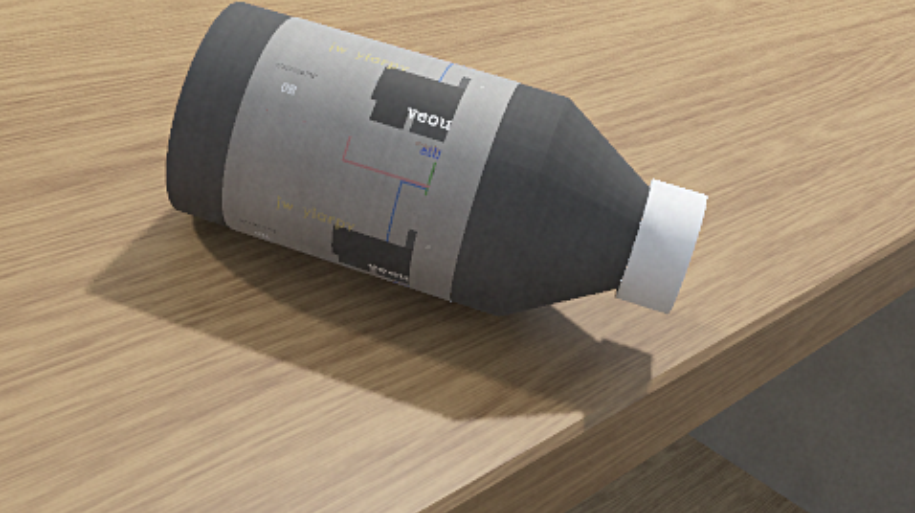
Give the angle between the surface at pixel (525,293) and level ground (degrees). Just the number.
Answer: 66
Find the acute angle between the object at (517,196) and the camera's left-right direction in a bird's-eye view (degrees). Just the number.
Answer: 13
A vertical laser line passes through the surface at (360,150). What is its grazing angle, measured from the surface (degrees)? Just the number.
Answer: 27
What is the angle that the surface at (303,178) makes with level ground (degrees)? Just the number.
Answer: 84
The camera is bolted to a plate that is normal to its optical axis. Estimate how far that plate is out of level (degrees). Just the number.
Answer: 62
